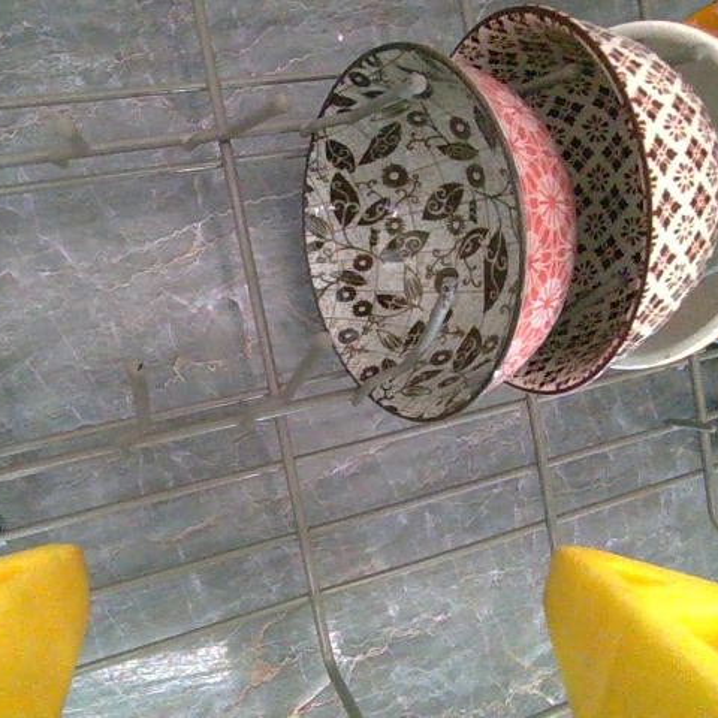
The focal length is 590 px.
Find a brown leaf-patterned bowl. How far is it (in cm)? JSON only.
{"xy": [412, 193], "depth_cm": 23.3}
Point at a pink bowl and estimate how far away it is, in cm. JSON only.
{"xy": [542, 171], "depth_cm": 14.6}
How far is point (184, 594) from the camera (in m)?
0.248
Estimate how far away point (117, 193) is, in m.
0.240
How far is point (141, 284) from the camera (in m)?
0.242
